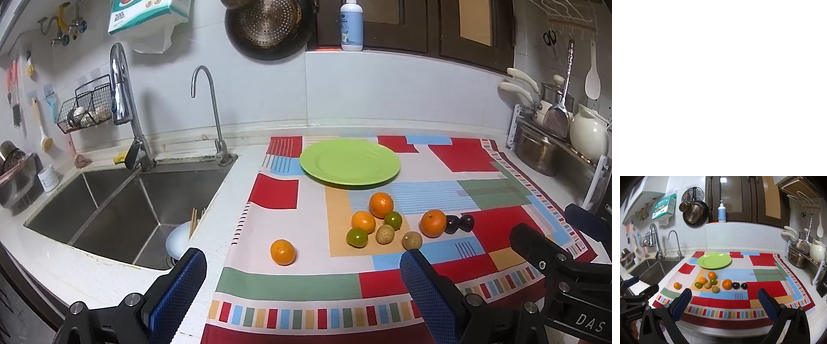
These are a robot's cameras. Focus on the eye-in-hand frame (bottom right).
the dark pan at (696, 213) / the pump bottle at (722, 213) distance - 18.7 cm
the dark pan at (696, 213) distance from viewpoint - 46.5 cm
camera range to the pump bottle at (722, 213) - 49.6 cm
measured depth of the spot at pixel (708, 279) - 36.4 cm
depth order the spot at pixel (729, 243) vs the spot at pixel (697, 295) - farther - the spot at pixel (729, 243)
